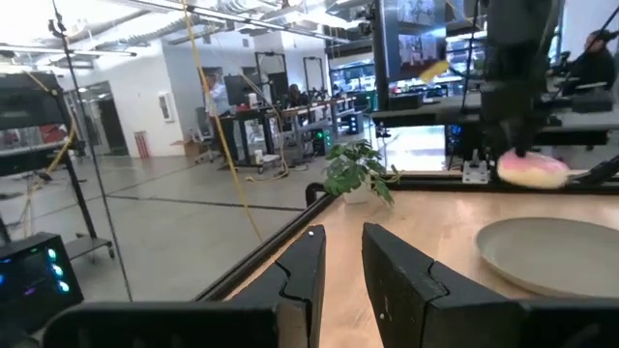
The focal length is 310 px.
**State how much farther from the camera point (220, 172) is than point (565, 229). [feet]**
Roughly 13.3 feet.

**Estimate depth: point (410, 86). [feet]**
Roughly 4.1 feet.

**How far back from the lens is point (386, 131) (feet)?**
Roughly 4.0 feet.

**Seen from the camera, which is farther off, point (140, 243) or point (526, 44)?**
Point (140, 243).

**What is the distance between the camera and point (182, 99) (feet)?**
Roughly 16.7 feet.

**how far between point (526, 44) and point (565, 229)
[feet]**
Roughly 1.0 feet.

